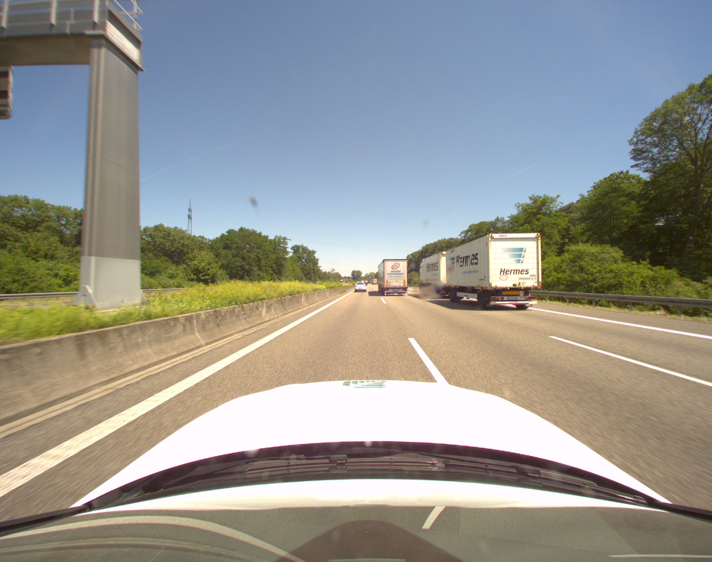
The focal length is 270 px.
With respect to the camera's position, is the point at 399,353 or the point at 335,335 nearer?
the point at 399,353

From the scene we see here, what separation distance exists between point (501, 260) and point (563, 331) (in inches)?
196

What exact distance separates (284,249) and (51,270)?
54.4 meters

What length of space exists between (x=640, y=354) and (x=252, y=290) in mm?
11210

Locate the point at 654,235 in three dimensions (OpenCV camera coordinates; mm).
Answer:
(42032, -6281, 38114)

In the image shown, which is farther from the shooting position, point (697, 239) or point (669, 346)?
point (697, 239)

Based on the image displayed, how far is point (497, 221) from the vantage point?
258ft

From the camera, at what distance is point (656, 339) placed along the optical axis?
21.2ft

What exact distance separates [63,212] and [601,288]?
10206 cm

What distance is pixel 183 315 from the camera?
610 centimetres

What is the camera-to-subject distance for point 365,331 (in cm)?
821

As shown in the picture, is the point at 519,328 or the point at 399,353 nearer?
the point at 399,353

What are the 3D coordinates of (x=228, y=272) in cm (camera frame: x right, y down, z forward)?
(-2835, -153, 5709)

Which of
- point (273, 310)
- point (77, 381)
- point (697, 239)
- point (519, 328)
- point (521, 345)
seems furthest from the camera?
point (697, 239)

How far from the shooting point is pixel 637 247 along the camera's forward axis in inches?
1533

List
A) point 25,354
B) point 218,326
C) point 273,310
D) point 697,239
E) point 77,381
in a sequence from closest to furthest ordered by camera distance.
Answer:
point 25,354 → point 77,381 → point 218,326 → point 273,310 → point 697,239

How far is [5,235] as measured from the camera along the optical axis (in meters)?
48.8

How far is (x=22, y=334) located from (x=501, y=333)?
941cm

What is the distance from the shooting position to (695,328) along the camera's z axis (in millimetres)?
8049

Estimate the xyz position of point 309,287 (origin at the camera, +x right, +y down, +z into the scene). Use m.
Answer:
(-3.80, 0.62, 19.60)

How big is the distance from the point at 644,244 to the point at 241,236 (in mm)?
71210

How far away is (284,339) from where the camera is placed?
7196 mm

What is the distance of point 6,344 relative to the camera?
332 centimetres
